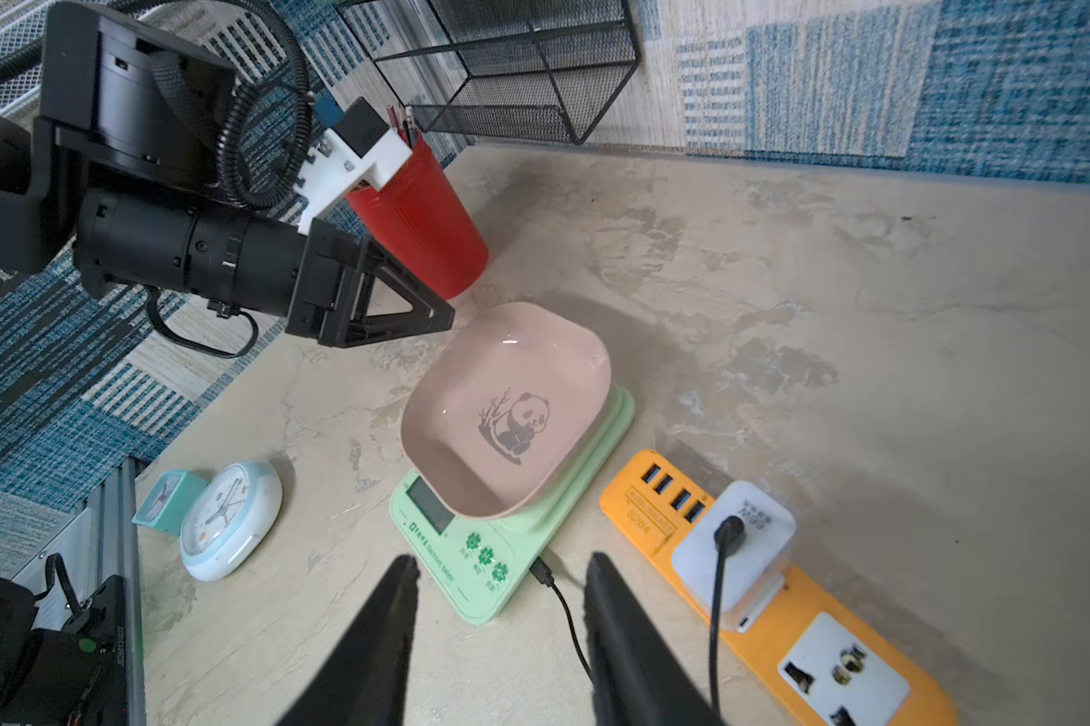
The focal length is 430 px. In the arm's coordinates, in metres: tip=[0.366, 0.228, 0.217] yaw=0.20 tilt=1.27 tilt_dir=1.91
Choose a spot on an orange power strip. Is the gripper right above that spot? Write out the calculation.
Orange power strip: pixel (654, 517)
Where the gripper would land: (660, 708)
Error right in the image ≈ 0.022 m
Error up in the image ≈ 0.078 m
Image right, in the arm's axes = (cos(yaw), sin(yaw)) = (cos(0.20), sin(0.20)) = (0.980, 0.199)
Image up, in the arm's axes = (-sin(yaw), cos(yaw)) = (-0.199, 0.980)
Move = error right · image right + error up · image up = 0.022 · (0.980, 0.199) + 0.078 · (-0.199, 0.980) = (0.006, 0.081) m
Goal = tip + move = (0.366, 0.228) + (0.006, 0.081) = (0.372, 0.309) m
Distance to move = √(0.006² + 0.081²) = 0.081 m
Lined up (within 0.02 m)? 0.081 ≥ 0.02, so no
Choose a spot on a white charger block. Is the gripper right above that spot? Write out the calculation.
White charger block: pixel (756, 565)
Where the gripper would land: (660, 708)
Error right in the image ≈ 0.062 m
Error up in the image ≈ 0.032 m
Image right, in the arm's axes = (cos(yaw), sin(yaw)) = (cos(0.20), sin(0.20)) = (0.980, 0.199)
Image up, in the arm's axes = (-sin(yaw), cos(yaw)) = (-0.199, 0.980)
Move = error right · image right + error up · image up = 0.062 · (0.980, 0.199) + 0.032 · (-0.199, 0.980) = (0.054, 0.044) m
Goal = tip + move = (0.366, 0.228) + (0.054, 0.044) = (0.420, 0.272) m
Distance to move = √(0.054² + 0.044²) = 0.070 m
Lined up (within 0.02 m)? 0.070 ≥ 0.02, so no
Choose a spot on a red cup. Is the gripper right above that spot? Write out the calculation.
Red cup: pixel (417, 219)
Where the gripper would land: (660, 708)
Error right in the image ≈ -0.140 m
Error up in the image ≈ 0.372 m
Image right, in the arm's axes = (cos(yaw), sin(yaw)) = (cos(0.20), sin(0.20)) = (0.980, 0.199)
Image up, in the arm's axes = (-sin(yaw), cos(yaw)) = (-0.199, 0.980)
Move = error right · image right + error up · image up = -0.140 · (0.980, 0.199) + 0.372 · (-0.199, 0.980) = (-0.211, 0.337) m
Goal = tip + move = (0.366, 0.228) + (-0.211, 0.337) = (0.155, 0.565) m
Distance to move = √((-0.211)² + 0.337²) = 0.398 m
Lined up (within 0.02 m)? 0.398 ≥ 0.02, so no
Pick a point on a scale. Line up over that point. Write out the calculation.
Scale: pixel (476, 555)
Where the gripper would land: (660, 708)
Error right in the image ≈ -0.103 m
Error up in the image ≈ 0.081 m
Image right, in the arm's axes = (cos(yaw), sin(yaw)) = (cos(0.20), sin(0.20)) = (0.980, 0.199)
Image up, in the arm's axes = (-sin(yaw), cos(yaw)) = (-0.199, 0.980)
Move = error right · image right + error up · image up = -0.103 · (0.980, 0.199) + 0.081 · (-0.199, 0.980) = (-0.117, 0.059) m
Goal = tip + move = (0.366, 0.228) + (-0.117, 0.059) = (0.249, 0.287) m
Distance to move = √((-0.117)² + 0.059²) = 0.131 m
Lined up already (within 0.02 m)? 0.131 ≥ 0.02, so no
